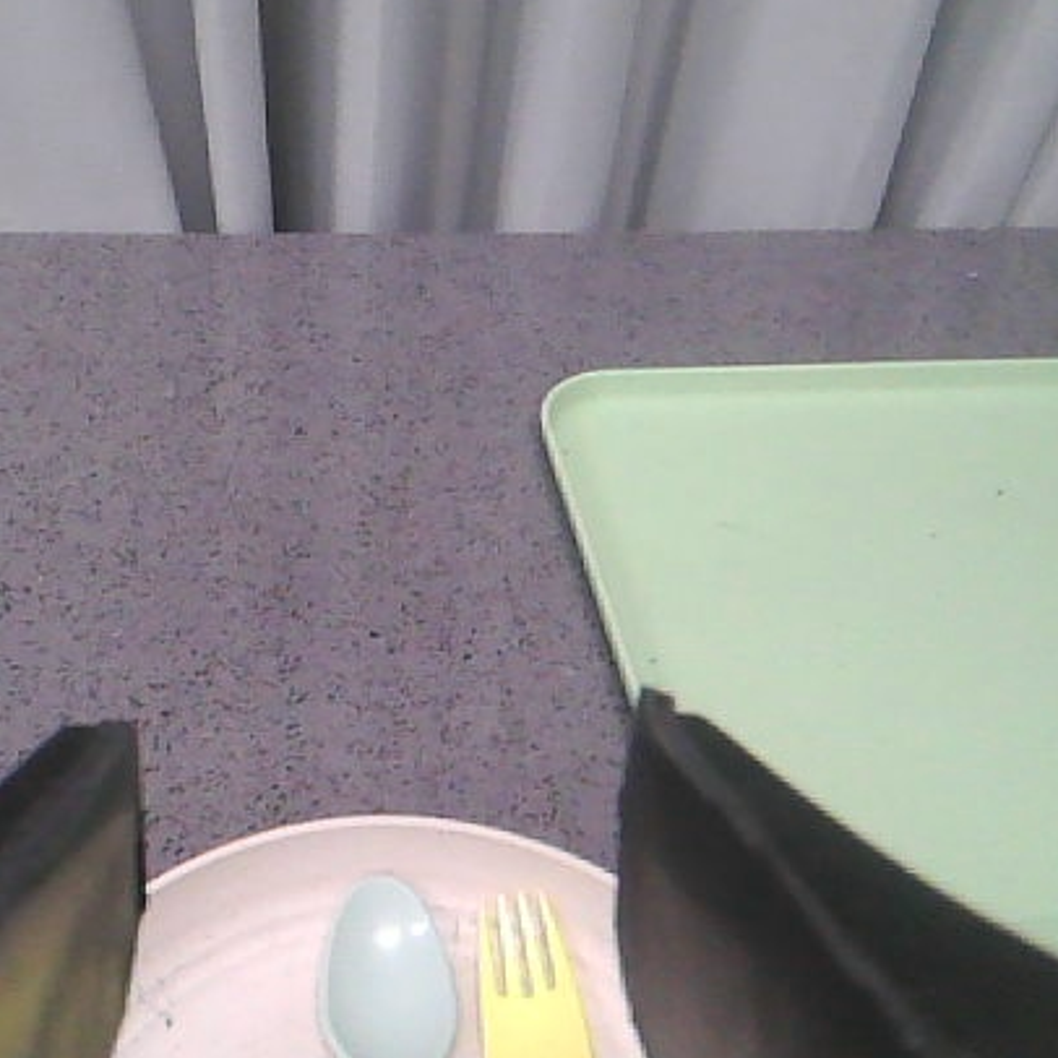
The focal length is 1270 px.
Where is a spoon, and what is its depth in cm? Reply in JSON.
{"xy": [386, 975], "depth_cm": 31.7}
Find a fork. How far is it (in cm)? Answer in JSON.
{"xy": [538, 1043], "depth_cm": 31.0}
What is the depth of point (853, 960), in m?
0.076
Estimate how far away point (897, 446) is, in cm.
50.0
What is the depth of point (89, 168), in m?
0.595
